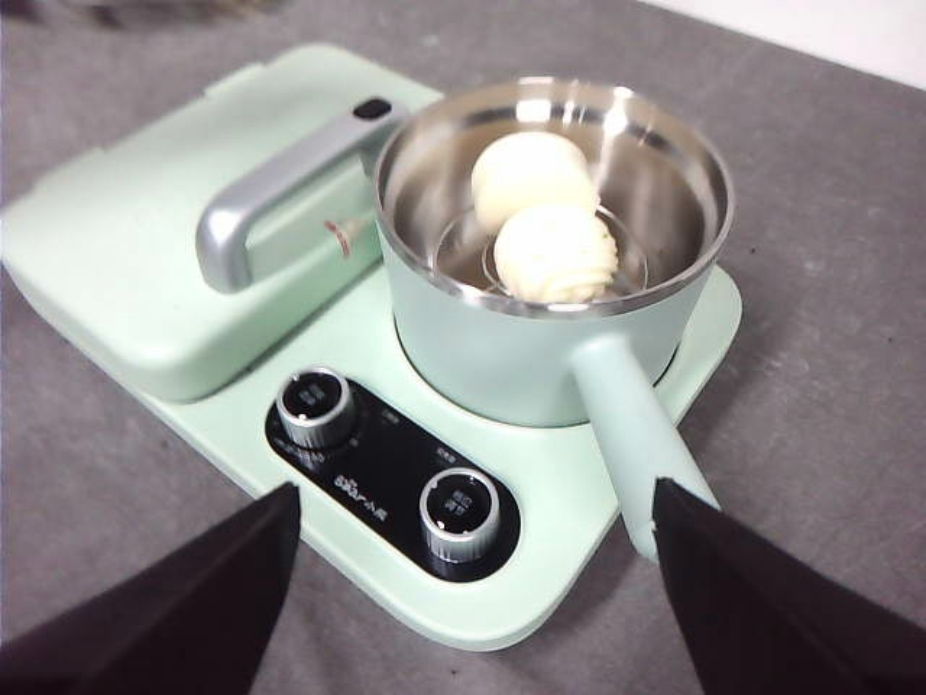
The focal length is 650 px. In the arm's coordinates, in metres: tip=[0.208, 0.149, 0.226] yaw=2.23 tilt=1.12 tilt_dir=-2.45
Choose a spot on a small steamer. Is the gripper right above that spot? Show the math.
Small steamer: at (543, 340)
Where the gripper would land: below the picture
Error right in the picture ≈ 0.022 m
Error up in the picture ≈ 0.113 m
Picture right, in the arm's axes = (cos(yaw), sin(yaw)) = (cos(2.23), sin(2.23)) = (-0.612, 0.790)
Picture up, in the arm's axes = (-sin(yaw), cos(yaw)) = (-0.790, -0.612)
Move = error right × picture right + error up × picture up = 0.022 × (-0.612, 0.790) + 0.113 × (-0.790, -0.612) = (-0.103, -0.052) m
Goal = tip + move = (0.208, 0.149) + (-0.103, -0.052) = (0.105, 0.097) m
Distance to move = √((-0.103)² + (-0.052)²) = 0.115 m
Lined up (within 0.02 m)? 0.115 ≥ 0.02, so no
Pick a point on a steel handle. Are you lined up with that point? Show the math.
Steel handle: at (282, 196)
Where the gripper would land: below the picture
Error right in the picture ≈ -0.096 m
Error up in the picture ≈ 0.200 m
Picture right, in the arm's axes = (cos(yaw), sin(yaw)) = (cos(2.23), sin(2.23)) = (-0.612, 0.790)
Picture up, in the arm's axes = (-sin(yaw), cos(yaw)) = (-0.790, -0.612)
Move = error right × picture right + error up × picture up = -0.096 × (-0.612, 0.790) + 0.200 × (-0.790, -0.612) = (-0.099, -0.198) m
Goal = tip + move = (0.208, 0.149) + (-0.099, -0.198) = (0.109, -0.049) m
Distance to move = √((-0.099)² + (-0.198)²) = 0.221 m
Lined up (within 0.02 m)? 0.221 ≥ 0.02, so no
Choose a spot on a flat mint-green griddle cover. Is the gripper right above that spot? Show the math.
Flat mint-green griddle cover: at (146, 261)
Where the gripper would land: below the picture
Error right in the picture ≈ -0.169 m
Error up in the picture ≈ 0.189 m
Picture right, in the arm's axes = (cos(yaw), sin(yaw)) = (cos(2.23), sin(2.23)) = (-0.612, 0.790)
Picture up, in the arm's axes = (-sin(yaw), cos(yaw)) = (-0.790, -0.612)
Move = error right × picture right + error up × picture up = -0.169 × (-0.612, 0.790) + 0.189 × (-0.790, -0.612) = (-0.046, -0.249) m
Goal = tip + move = (0.208, 0.149) + (-0.046, -0.249) = (0.162, -0.100) m
Distance to move = √((-0.046)² + (-0.249)²) = 0.253 m
Lined up (within 0.02 m)? 0.253 ≥ 0.02, so no
